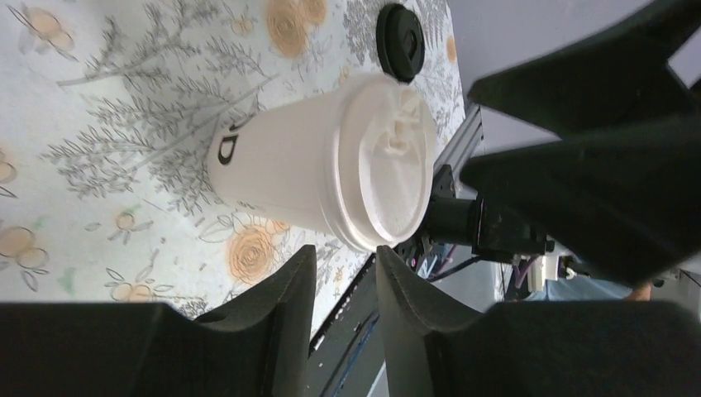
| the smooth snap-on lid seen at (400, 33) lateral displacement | right: 5 cm |
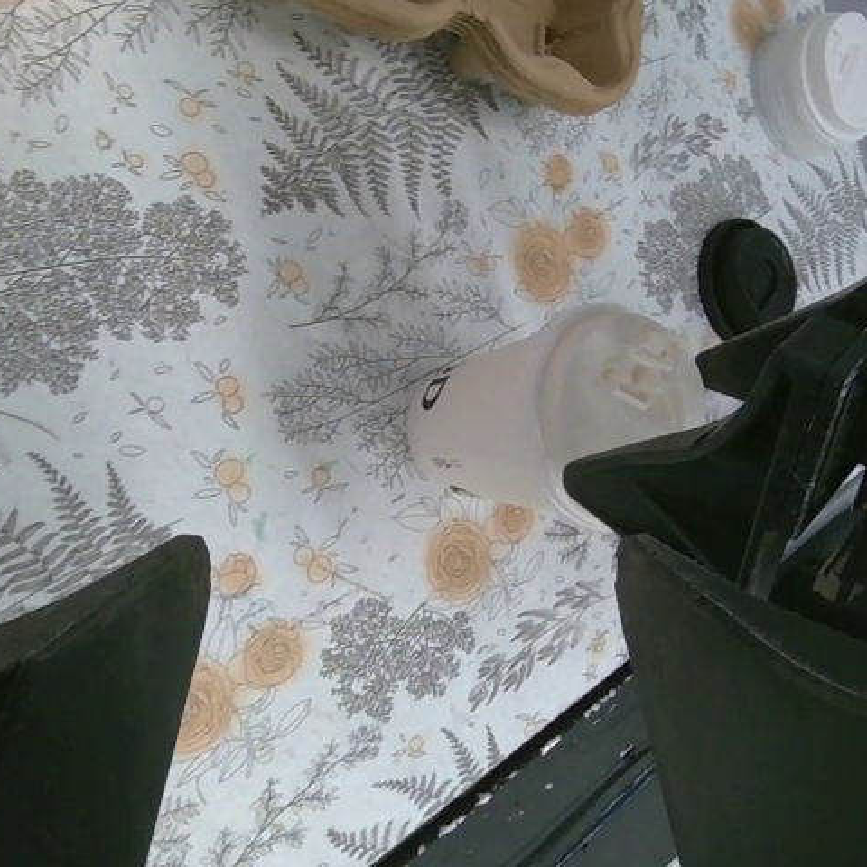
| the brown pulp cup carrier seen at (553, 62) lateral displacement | right: 6 cm |
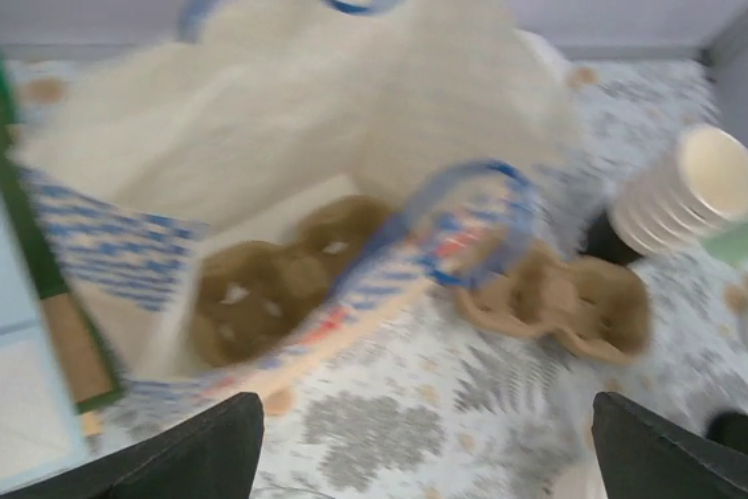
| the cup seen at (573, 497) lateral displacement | right: 12 cm |
